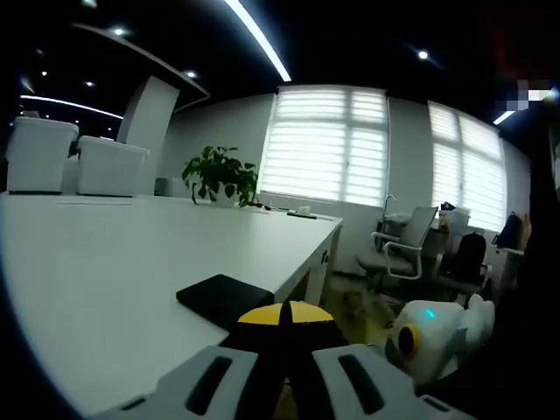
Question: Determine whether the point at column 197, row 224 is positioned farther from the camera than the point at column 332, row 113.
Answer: no

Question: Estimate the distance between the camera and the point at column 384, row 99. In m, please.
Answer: 2.07 m

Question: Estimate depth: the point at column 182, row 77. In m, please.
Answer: 2.06 m

